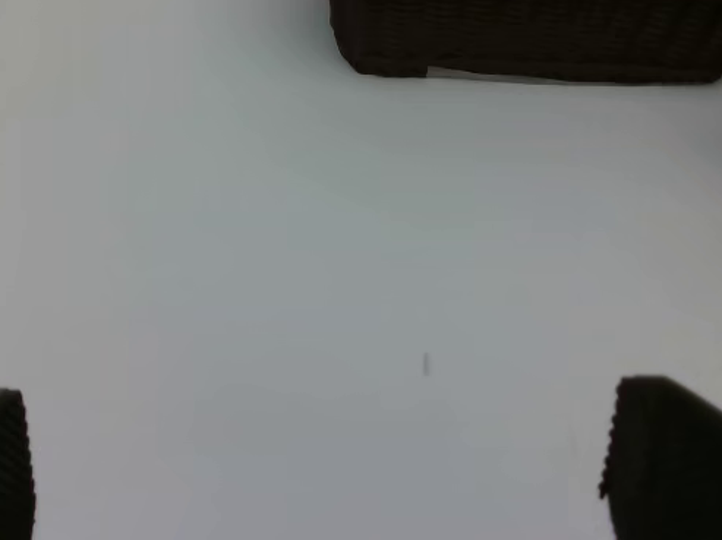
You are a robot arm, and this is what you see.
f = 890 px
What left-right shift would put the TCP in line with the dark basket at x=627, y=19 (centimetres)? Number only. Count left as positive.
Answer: -18.0
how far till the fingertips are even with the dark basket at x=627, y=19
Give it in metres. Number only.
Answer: 0.382
